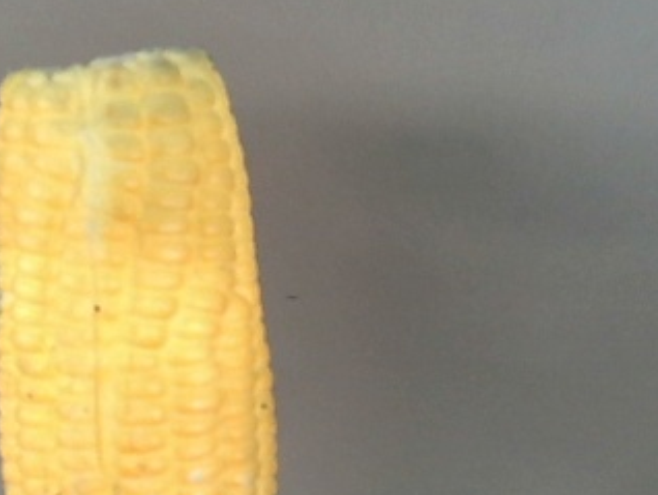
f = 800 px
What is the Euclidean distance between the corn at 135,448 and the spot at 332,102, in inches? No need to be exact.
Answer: I'd say 7in.
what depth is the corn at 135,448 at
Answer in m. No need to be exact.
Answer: Depth: 0.11m.
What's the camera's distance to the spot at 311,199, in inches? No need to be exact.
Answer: I'd estimate 12in.
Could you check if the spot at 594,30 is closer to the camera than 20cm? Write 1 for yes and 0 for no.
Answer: 0
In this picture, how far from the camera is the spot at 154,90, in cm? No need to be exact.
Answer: Roughly 11cm.
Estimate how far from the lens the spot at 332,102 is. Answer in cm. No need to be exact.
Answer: Roughly 28cm.
